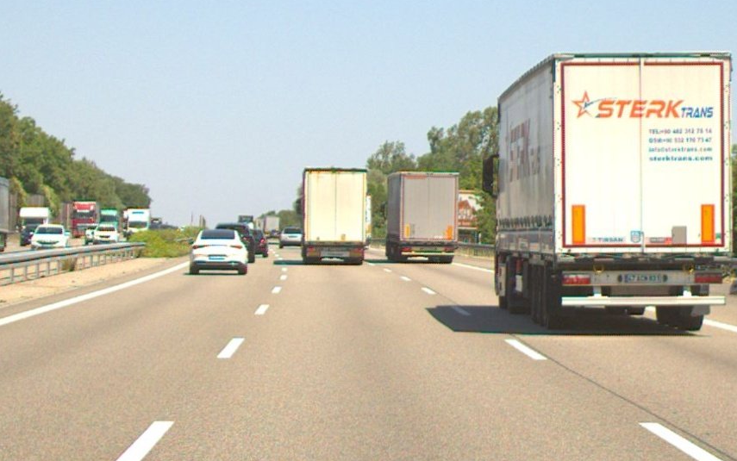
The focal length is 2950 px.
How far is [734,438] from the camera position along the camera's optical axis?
70.1ft

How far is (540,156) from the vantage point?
168 feet

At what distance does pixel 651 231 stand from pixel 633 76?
2.18m

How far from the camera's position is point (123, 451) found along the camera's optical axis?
63.9 ft

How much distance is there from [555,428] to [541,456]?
2.52m

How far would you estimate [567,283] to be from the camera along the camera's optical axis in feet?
155

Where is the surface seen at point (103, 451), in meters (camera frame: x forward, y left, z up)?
(19.39, 1.74, -1.44)

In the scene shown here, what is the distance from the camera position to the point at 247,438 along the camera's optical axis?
20544 millimetres

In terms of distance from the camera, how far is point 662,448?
20.1m

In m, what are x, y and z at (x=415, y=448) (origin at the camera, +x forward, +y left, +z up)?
(19.84, -0.31, -1.46)

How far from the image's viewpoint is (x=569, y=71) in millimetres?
44280

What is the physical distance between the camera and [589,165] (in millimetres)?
41112

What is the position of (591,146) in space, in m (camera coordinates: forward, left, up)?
(41.00, -3.10, 1.16)

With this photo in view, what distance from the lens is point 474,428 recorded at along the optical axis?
21863 millimetres
